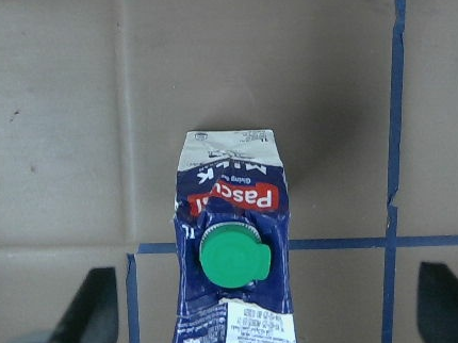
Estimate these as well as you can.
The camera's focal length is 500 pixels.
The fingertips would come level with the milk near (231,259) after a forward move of eight centimetres.
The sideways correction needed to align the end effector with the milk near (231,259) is one centimetre to the left.
